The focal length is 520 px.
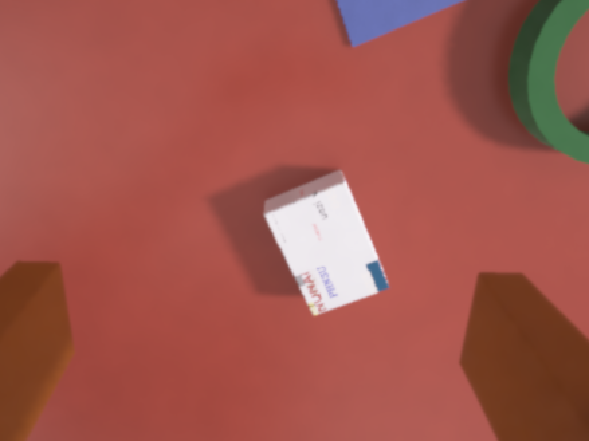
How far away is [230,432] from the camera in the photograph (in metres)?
0.377

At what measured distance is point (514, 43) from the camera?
279 mm

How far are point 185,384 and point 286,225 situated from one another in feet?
0.494

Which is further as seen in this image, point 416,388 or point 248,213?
point 416,388

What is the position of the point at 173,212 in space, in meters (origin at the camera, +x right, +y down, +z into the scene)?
(-0.074, -0.005, 0.312)

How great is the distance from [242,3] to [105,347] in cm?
23.9

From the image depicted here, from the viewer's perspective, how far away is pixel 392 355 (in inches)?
13.92

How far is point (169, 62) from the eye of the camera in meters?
0.279

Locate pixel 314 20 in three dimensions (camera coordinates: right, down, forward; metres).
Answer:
(0.010, -0.105, 0.273)

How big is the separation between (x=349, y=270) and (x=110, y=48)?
181 millimetres

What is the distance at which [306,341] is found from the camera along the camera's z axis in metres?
0.348

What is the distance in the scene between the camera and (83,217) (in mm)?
312

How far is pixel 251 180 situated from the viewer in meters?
0.305

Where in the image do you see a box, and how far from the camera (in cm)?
(325,243), 29.5 cm

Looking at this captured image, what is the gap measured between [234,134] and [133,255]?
102 millimetres

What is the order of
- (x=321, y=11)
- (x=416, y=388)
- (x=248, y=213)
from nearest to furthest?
(x=321, y=11) < (x=248, y=213) < (x=416, y=388)

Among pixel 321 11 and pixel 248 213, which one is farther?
pixel 248 213

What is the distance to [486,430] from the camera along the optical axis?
379mm
